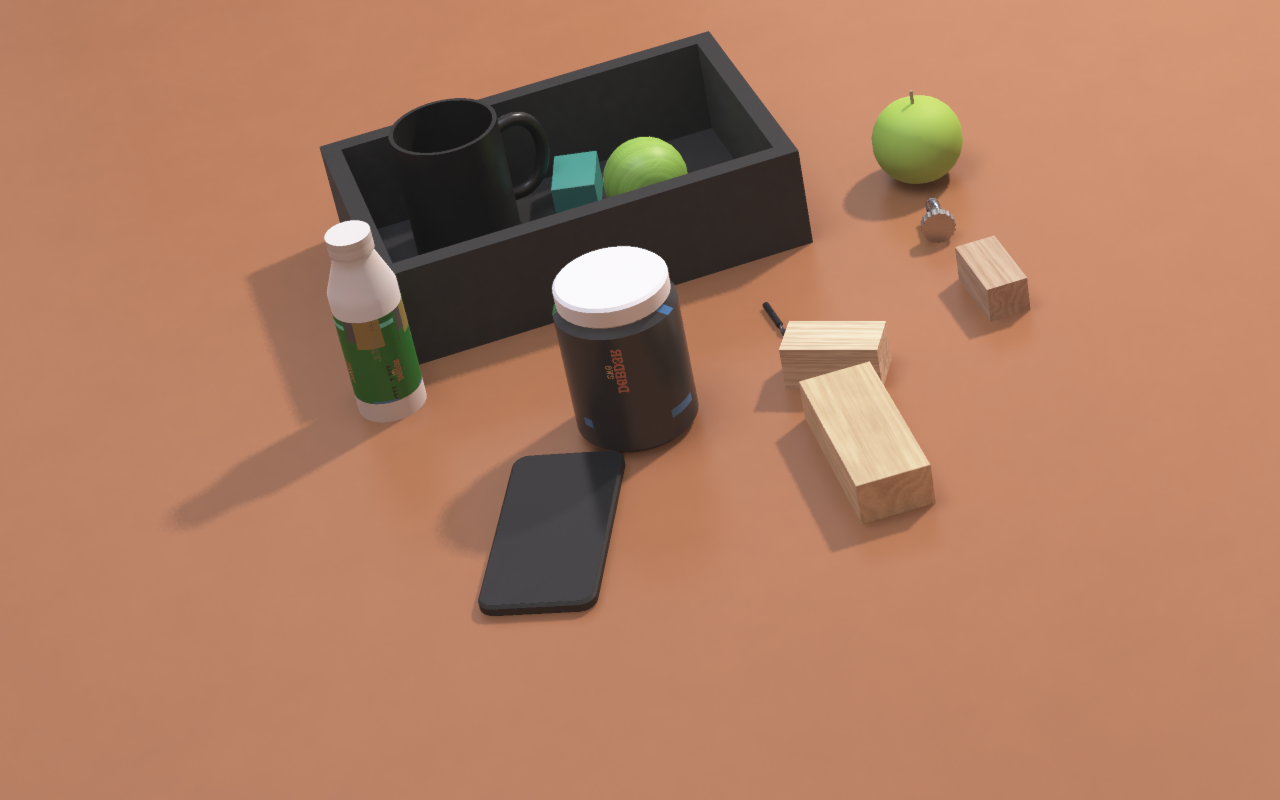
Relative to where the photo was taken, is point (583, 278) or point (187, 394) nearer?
point (583, 278)

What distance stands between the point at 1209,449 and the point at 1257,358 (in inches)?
3.82

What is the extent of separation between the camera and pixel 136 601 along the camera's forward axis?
5.766 feet

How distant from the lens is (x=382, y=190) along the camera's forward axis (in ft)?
6.75

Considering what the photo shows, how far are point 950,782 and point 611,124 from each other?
0.73m

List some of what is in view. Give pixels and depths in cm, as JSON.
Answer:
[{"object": "jar", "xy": [624, 349], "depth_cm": 174.4}, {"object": "mug", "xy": [460, 170], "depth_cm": 195.6}]

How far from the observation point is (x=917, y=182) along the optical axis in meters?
1.99

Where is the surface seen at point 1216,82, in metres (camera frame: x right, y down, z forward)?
(0.419, -0.231, 2.045)

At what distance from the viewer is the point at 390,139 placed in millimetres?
1975

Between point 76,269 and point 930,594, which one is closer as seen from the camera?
point 930,594

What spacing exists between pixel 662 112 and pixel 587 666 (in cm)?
58.8

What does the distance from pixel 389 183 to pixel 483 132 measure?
89mm

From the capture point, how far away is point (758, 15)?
224.8cm

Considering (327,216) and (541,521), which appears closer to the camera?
(541,521)

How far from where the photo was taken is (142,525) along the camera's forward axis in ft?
5.98

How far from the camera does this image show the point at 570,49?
7.399 feet

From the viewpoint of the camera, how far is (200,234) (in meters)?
2.12

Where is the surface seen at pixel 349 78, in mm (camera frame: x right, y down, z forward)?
(-235, -260, 2279)
